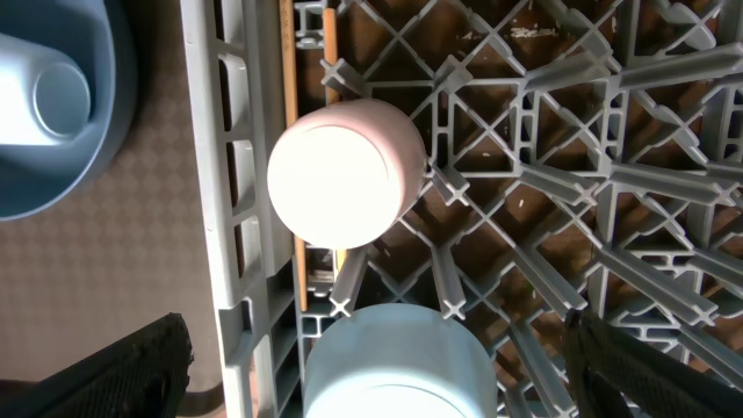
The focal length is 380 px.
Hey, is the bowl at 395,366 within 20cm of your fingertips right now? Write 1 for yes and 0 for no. 1
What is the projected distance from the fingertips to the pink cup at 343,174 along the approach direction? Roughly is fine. Around 3in forward.
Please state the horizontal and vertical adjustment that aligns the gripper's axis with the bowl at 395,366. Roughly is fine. Shift 1in right and 3in down.
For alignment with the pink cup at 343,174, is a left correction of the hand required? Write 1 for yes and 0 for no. 1
